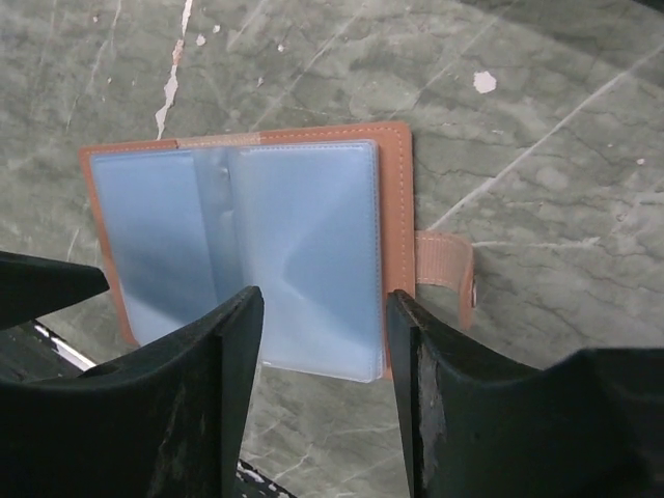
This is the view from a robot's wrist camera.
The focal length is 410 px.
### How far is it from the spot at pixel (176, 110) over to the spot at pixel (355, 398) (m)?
0.153 metres

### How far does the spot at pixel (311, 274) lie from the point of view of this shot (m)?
0.166 metres

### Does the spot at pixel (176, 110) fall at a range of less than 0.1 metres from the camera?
no

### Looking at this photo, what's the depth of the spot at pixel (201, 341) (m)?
0.096 metres

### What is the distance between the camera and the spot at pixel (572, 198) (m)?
0.138 metres

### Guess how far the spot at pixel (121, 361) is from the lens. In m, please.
0.086 metres

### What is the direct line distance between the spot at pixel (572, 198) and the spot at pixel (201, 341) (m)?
0.125 metres

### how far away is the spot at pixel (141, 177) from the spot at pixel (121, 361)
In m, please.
0.118 metres

